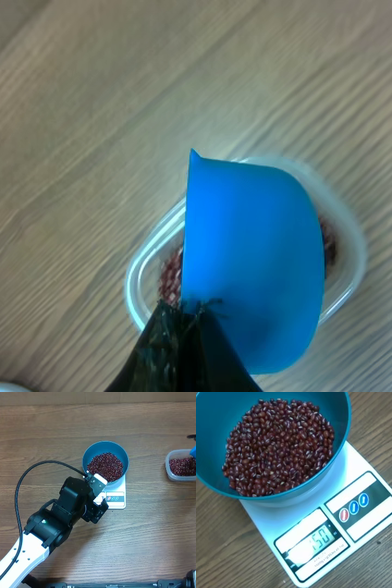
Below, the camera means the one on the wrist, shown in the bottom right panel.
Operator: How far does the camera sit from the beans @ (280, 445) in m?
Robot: 0.263
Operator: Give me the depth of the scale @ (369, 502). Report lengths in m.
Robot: 0.254
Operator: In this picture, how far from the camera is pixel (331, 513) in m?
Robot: 0.256
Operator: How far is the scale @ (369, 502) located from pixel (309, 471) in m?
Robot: 0.080
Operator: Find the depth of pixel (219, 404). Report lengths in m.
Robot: 0.260
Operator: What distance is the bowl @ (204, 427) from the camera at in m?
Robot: 0.250
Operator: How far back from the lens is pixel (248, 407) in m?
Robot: 0.284
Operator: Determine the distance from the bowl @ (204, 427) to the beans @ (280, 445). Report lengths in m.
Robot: 0.086
